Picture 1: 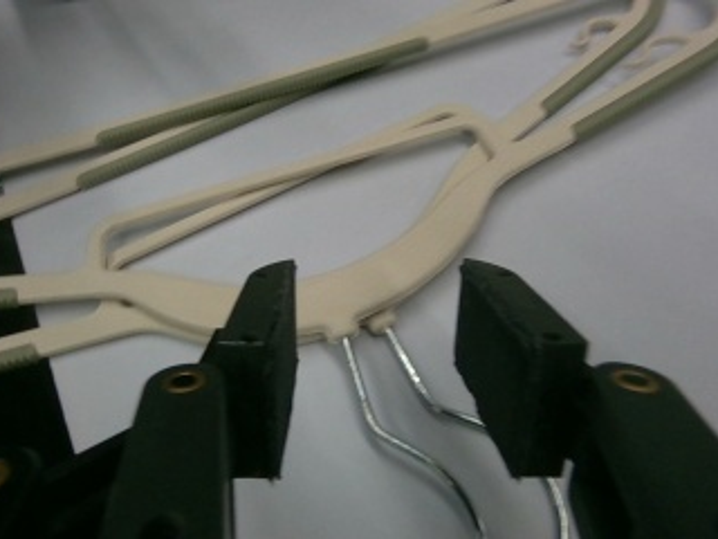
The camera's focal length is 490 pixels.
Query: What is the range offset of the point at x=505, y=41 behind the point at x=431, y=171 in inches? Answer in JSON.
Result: {"result_in": 1.6}
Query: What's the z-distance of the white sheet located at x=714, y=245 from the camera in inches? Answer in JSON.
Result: {"result_in": 6.1}
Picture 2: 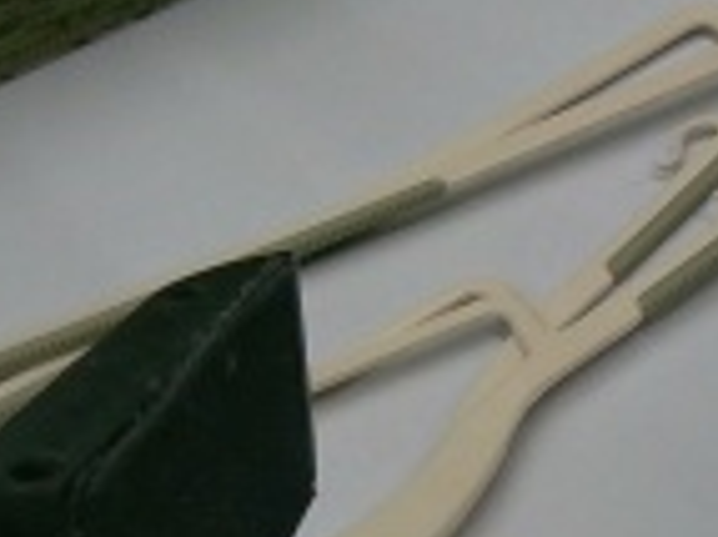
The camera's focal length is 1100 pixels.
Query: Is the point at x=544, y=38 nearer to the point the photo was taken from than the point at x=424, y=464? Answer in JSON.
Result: {"result": false}
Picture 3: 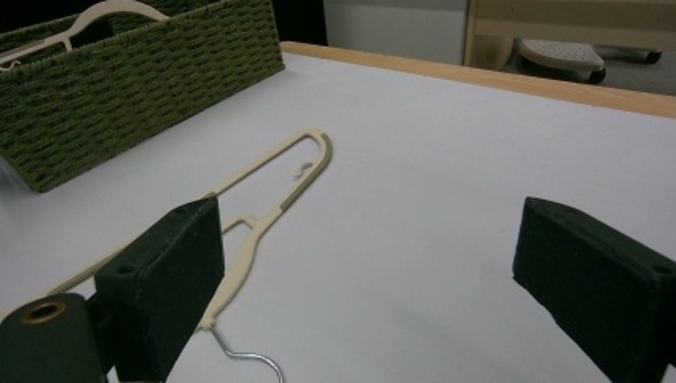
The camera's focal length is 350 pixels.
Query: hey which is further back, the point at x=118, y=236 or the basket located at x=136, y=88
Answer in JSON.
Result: {"result": "basket located at x=136, y=88"}
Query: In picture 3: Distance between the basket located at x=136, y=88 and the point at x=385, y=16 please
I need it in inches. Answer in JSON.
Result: {"result_in": 54.9}
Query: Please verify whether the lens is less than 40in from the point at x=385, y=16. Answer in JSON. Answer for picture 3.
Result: {"result": false}
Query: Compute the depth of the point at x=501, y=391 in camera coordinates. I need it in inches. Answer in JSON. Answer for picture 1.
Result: {"result_in": 3.3}
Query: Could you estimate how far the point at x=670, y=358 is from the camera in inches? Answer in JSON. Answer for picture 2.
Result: {"result_in": 10.1}
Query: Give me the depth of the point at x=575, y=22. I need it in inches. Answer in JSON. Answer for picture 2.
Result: {"result_in": 14.9}
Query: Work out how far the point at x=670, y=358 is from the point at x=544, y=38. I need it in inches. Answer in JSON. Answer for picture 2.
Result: {"result_in": 6.2}
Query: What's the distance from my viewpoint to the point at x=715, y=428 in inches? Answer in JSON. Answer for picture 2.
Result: {"result_in": 9.3}
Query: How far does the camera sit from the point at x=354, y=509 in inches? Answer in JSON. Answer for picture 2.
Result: {"result_in": 10.0}
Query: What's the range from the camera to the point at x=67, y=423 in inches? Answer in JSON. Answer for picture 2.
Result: {"result_in": 3.1}
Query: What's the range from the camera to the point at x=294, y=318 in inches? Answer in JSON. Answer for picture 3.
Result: {"result_in": 8.8}
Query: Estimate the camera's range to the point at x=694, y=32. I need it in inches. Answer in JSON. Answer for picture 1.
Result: {"result_in": 8.5}
